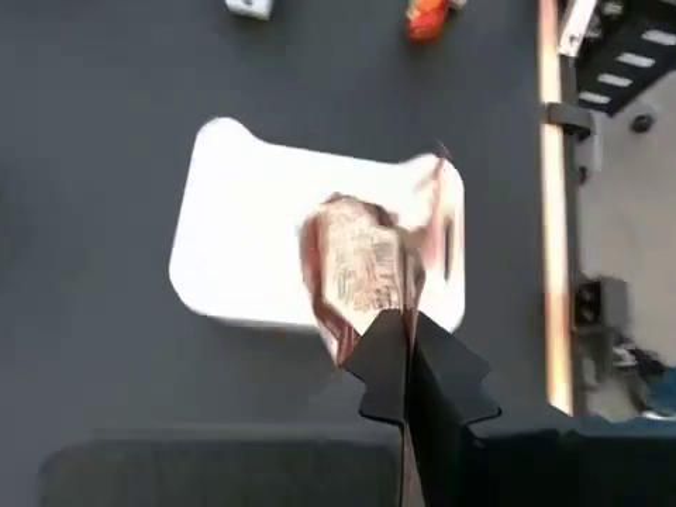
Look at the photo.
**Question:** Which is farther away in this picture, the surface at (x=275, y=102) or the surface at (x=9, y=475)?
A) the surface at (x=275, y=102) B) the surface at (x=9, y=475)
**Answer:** A

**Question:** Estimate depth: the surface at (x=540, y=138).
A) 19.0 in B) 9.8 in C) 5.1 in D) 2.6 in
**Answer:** A

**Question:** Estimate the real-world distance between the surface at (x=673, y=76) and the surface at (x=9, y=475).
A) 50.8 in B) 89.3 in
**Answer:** B

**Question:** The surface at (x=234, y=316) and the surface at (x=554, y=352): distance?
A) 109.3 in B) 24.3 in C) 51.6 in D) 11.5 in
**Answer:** D

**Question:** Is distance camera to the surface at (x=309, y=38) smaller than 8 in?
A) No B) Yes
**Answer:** A

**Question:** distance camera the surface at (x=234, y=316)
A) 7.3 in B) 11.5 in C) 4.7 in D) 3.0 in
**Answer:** B

